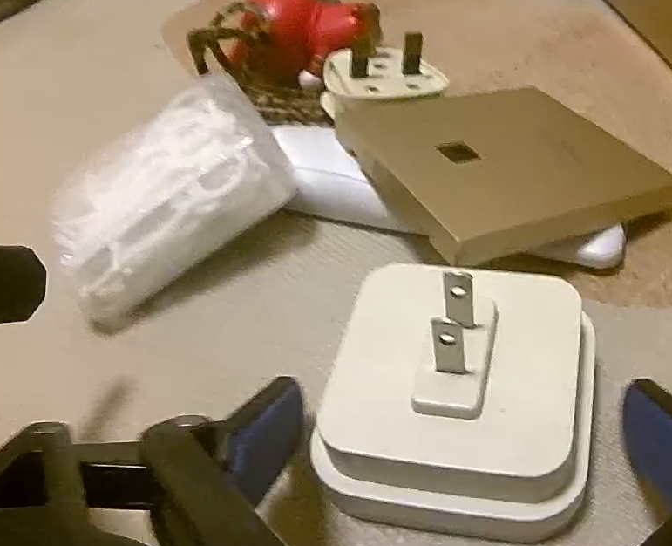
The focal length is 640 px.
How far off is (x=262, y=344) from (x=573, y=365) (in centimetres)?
9.6

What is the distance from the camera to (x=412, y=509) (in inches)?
5.45

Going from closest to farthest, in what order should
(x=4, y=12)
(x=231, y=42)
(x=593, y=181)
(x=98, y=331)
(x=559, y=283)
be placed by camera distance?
(x=559, y=283) → (x=593, y=181) → (x=98, y=331) → (x=231, y=42) → (x=4, y=12)

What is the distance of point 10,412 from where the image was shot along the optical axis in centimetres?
19.6

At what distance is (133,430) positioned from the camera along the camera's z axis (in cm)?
18.4

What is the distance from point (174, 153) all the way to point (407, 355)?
0.116 meters

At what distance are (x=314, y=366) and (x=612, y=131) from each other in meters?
0.149

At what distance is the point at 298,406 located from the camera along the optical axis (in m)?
0.145

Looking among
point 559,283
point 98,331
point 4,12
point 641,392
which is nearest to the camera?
point 641,392

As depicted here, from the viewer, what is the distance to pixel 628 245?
193 mm

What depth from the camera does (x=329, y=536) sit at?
151 millimetres

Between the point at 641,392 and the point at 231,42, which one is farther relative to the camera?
the point at 231,42

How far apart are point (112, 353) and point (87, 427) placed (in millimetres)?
28

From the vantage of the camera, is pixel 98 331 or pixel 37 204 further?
pixel 37 204

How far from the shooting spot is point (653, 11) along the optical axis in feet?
0.846

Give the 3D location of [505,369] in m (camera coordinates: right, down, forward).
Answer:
(0.037, 0.021, 0.138)

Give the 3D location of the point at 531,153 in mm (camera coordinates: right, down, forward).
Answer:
(63, -39, 203)

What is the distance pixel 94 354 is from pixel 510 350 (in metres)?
0.138

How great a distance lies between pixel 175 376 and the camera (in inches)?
7.68

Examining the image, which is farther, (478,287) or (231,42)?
(231,42)

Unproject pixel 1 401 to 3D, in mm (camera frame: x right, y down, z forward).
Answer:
(-116, 44, 200)

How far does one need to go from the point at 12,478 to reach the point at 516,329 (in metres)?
0.109

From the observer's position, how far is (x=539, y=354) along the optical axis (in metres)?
0.139
